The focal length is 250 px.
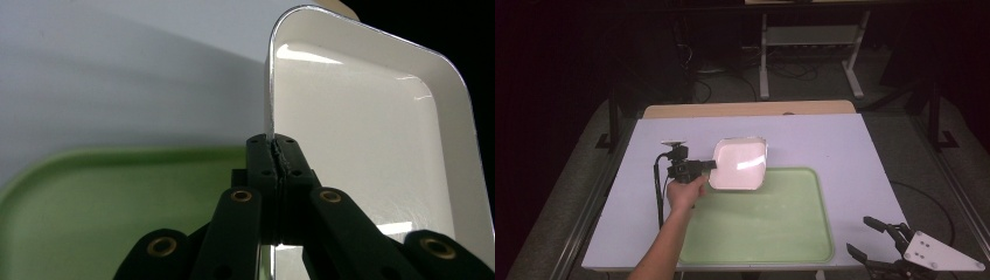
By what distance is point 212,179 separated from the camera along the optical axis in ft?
0.54

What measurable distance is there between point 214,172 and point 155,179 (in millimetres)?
39

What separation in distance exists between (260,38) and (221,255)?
0.25 meters

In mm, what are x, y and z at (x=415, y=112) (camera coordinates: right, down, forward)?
(114, -19, 171)

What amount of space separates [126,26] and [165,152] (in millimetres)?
90

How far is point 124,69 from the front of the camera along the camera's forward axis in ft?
0.51

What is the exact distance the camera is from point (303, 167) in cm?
8.0

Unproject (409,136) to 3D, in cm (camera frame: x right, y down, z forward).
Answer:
(10.6, -0.2, 16.5)

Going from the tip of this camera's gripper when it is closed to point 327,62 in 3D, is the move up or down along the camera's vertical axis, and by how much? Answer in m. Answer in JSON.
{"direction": "up", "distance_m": 0.056}

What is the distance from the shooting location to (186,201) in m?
0.15

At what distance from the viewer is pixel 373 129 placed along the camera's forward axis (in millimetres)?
156

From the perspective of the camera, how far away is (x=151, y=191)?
13.8 centimetres

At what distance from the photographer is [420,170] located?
0.16 metres

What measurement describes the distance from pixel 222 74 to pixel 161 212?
12.0cm

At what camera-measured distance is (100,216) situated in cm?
12.0

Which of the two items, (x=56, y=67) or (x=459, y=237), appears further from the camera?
(x=459, y=237)

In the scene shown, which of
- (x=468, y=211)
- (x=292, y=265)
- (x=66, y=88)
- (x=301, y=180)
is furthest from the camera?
(x=468, y=211)

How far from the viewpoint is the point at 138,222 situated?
5.10 inches

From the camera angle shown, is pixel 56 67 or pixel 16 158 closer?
pixel 16 158

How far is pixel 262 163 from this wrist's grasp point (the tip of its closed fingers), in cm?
3.1

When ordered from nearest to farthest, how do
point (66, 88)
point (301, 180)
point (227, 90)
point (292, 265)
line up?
point (301, 180), point (292, 265), point (66, 88), point (227, 90)

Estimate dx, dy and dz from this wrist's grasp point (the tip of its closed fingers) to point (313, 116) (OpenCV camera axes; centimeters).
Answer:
(2.6, -2.1, 2.5)

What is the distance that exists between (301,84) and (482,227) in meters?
0.14

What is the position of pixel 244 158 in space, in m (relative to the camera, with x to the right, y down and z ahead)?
(-0.002, 0.013, 0.188)

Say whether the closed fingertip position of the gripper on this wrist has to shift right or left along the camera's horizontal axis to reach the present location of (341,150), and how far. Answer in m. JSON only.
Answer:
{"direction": "right", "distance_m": 0.042}

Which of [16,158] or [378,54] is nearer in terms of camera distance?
[16,158]

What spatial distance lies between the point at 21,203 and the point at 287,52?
0.471 feet
